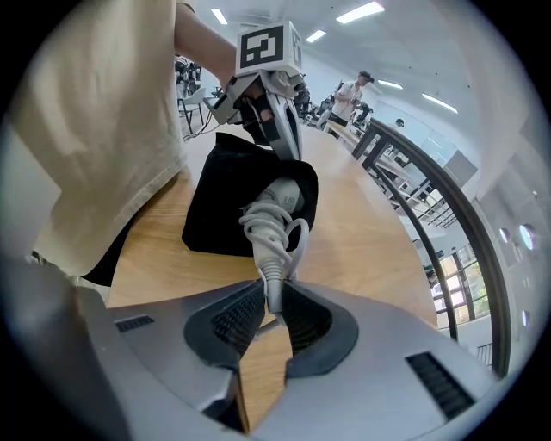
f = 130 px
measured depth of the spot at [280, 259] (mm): 119
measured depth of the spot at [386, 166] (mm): 979
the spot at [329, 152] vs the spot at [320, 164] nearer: spot at [320, 164]
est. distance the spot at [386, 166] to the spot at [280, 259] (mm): 1473
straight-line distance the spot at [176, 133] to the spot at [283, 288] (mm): 305
